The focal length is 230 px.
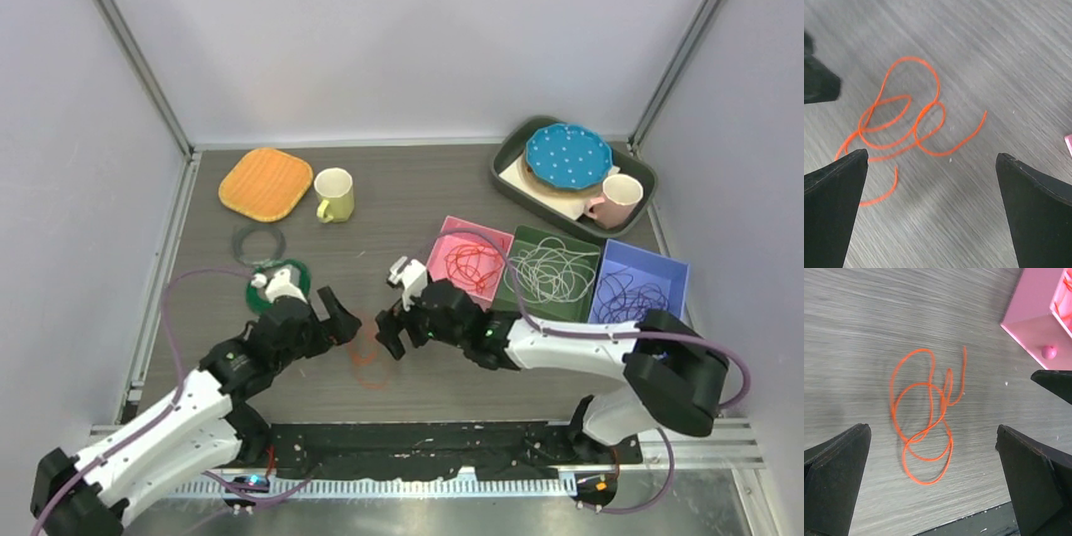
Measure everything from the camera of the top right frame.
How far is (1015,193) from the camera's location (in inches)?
4.57

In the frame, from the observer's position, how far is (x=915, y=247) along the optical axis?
224 mm

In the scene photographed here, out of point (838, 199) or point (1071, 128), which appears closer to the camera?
point (838, 199)

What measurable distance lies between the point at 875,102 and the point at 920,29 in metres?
0.094

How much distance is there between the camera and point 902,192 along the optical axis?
232 mm

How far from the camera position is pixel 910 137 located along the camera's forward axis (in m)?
0.239

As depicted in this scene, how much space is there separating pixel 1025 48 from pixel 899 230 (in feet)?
0.728

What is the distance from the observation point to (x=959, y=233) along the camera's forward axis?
0.221 meters

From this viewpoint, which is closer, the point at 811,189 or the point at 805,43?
the point at 811,189

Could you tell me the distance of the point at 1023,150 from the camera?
224mm

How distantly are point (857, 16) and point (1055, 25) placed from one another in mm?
217

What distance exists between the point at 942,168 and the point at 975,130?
0.049m

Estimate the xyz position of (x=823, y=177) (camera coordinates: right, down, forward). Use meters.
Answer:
(-0.048, 0.018, 0.097)

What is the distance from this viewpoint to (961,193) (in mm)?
226

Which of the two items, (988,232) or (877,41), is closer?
(988,232)

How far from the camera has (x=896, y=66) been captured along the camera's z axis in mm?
251

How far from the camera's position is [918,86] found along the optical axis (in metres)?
0.245

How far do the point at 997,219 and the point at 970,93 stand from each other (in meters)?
0.124

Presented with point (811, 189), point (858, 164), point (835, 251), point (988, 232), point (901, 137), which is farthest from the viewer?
point (901, 137)

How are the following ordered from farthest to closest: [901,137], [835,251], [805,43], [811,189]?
1. [901,137]
2. [805,43]
3. [835,251]
4. [811,189]

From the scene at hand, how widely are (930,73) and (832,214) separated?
179mm

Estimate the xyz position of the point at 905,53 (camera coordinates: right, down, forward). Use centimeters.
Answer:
(-3.5, -8.8, 25.2)

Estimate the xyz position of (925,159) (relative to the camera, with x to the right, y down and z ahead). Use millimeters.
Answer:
(-13, 26, 234)
